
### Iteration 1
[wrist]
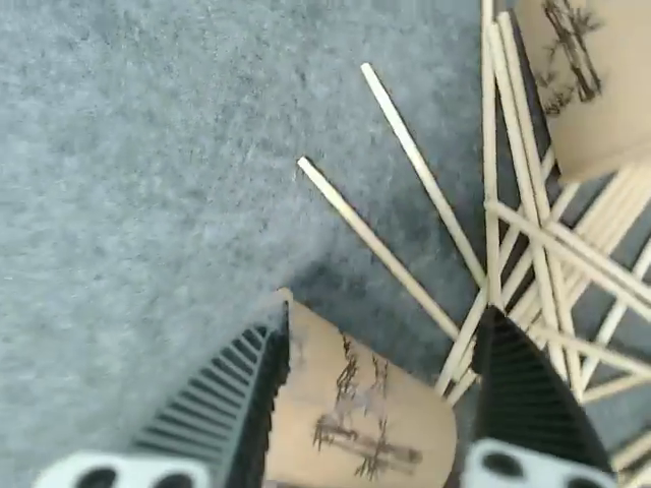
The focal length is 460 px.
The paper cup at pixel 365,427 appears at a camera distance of 16 centimeters.
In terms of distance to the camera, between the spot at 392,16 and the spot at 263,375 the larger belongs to the spot at 392,16.

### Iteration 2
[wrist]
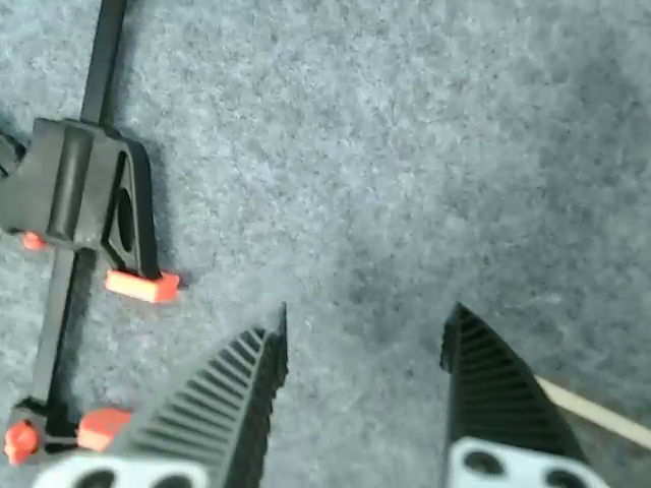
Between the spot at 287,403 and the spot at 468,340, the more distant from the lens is the spot at 287,403.

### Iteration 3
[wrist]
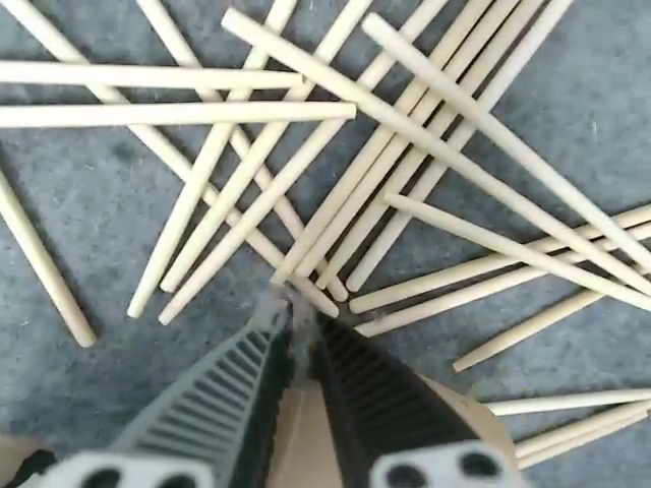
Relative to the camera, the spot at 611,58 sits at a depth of 17 centimeters.
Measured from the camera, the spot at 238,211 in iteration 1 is 22 centimeters away.
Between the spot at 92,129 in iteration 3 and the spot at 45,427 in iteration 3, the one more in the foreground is the spot at 92,129 in iteration 3.
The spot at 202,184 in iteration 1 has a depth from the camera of 22 centimeters.
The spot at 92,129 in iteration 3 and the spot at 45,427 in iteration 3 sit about 11 centimeters from each other.
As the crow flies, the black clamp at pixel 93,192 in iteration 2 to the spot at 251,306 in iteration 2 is 6 centimeters.
